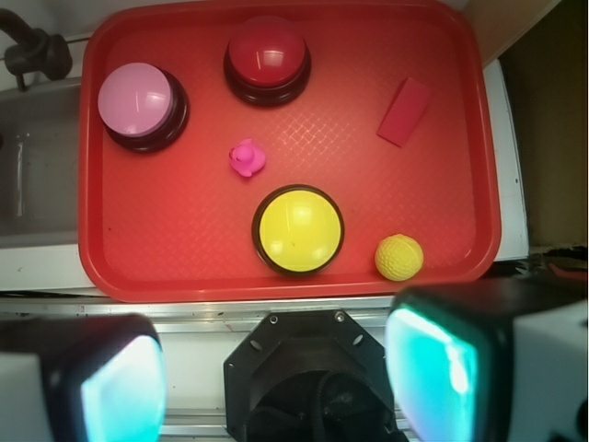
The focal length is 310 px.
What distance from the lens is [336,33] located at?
320 millimetres

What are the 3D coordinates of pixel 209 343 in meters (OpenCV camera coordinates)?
(-0.072, 0.120, 0.307)

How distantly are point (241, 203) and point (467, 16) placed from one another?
319 millimetres

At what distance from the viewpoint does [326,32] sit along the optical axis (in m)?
0.32

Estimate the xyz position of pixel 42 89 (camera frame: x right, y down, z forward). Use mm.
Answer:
(-280, -160, 331)

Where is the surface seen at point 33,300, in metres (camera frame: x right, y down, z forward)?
(-0.272, 0.083, 0.314)

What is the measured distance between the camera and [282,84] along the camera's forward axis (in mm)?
293

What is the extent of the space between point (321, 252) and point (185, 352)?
0.570 ft

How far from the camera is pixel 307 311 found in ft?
0.98

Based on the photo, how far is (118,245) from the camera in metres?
0.30

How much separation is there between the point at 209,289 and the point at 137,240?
0.09m

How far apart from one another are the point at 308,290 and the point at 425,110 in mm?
226

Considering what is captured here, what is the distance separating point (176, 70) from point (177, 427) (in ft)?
1.23

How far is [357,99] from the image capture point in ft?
1.03

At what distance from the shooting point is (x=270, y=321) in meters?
0.30

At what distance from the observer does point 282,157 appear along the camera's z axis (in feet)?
1.02

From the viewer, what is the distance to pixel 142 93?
0.940 ft

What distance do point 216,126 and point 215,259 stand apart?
0.14 m
